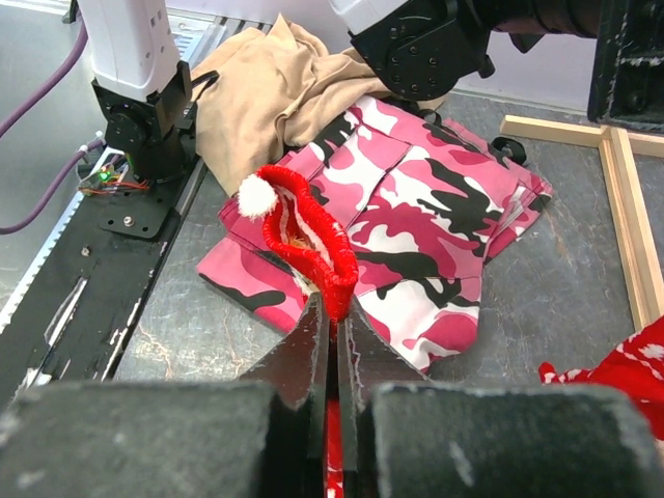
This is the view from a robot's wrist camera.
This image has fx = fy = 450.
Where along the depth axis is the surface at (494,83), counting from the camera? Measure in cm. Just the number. 65.1
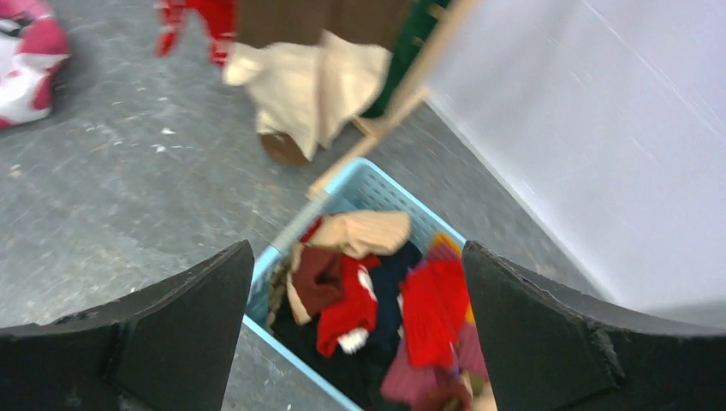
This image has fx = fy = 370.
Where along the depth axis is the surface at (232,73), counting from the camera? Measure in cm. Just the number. 32.8
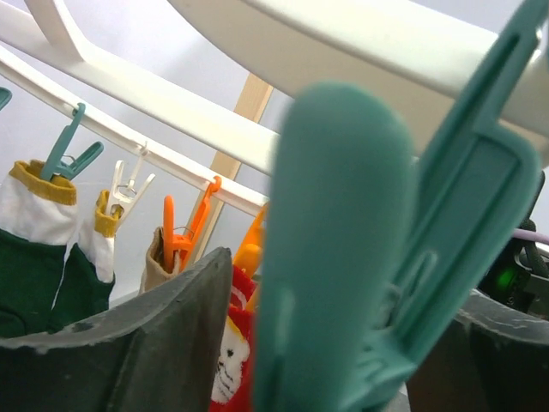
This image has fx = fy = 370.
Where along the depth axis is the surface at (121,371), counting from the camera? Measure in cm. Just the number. 6.9
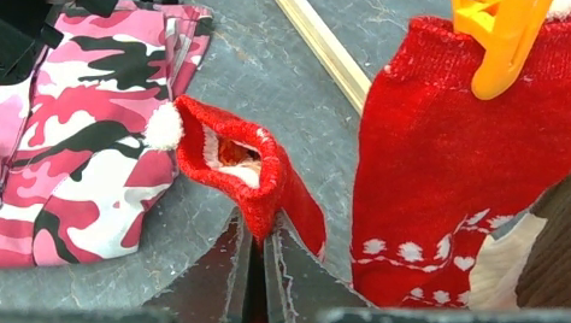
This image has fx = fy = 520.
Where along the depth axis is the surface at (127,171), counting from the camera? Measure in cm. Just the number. 47.0
